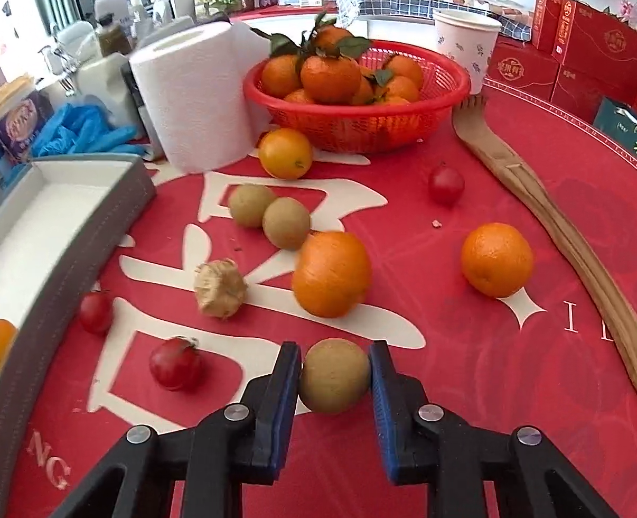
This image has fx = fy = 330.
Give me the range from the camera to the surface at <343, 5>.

Roughly 115.8 cm.

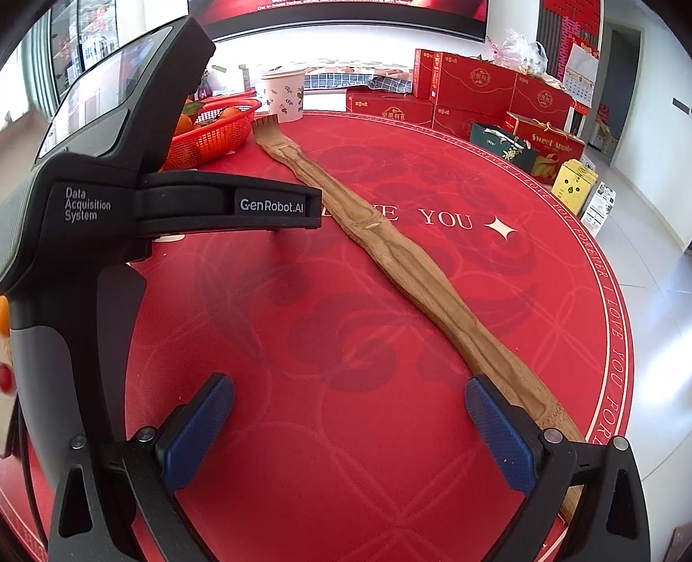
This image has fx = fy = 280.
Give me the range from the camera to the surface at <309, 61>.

Roughly 127.8 cm.

